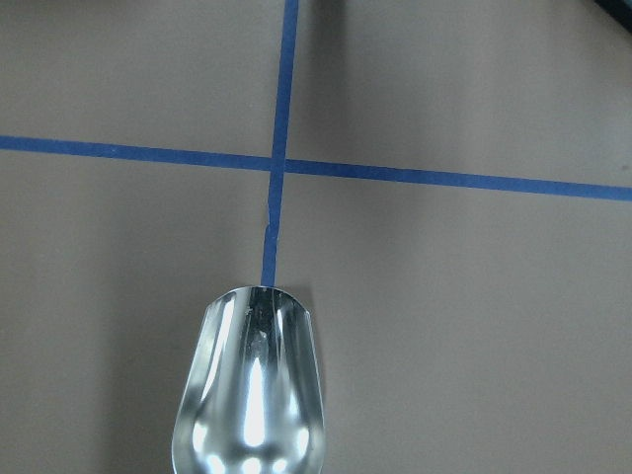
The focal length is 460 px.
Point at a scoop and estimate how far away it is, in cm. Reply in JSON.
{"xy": [249, 419], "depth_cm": 30.4}
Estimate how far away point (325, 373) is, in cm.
33.5
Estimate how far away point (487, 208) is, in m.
0.34
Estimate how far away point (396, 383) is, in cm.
33.7
